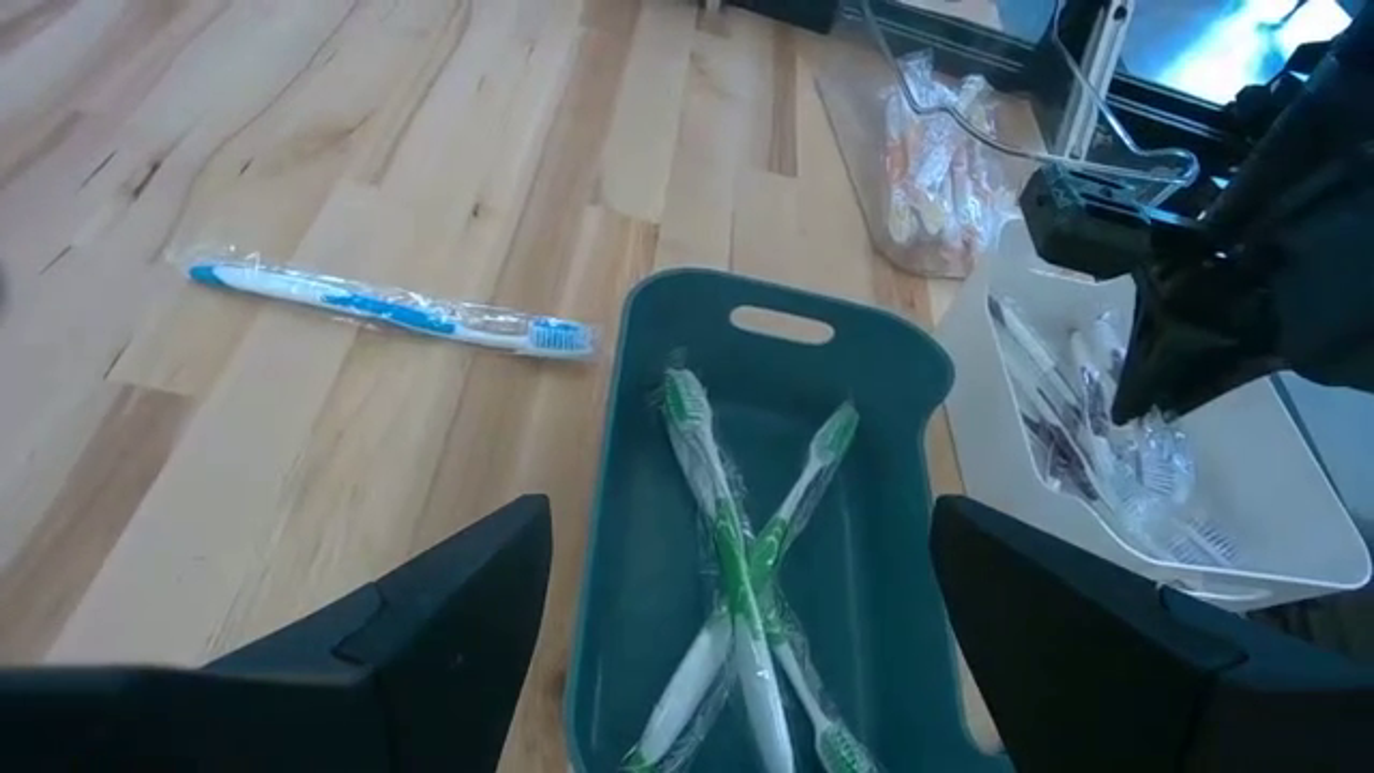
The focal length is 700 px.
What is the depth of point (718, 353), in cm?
32.1
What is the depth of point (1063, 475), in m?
0.364
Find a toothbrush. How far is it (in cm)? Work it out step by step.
Pixel: (542, 336)
Edge pixels: (189, 271), (592, 346)
Span in the image = √((592 − 189)² + (346 − 271)²) = 410 px
Real span ≈ 18.7 cm
Distance from the camera = focal length × real span / span in the image = 700 × 18.7 / 410 = 31.9 cm
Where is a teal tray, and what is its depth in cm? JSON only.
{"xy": [861, 589], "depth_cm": 30.9}
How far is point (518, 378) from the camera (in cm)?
33.4
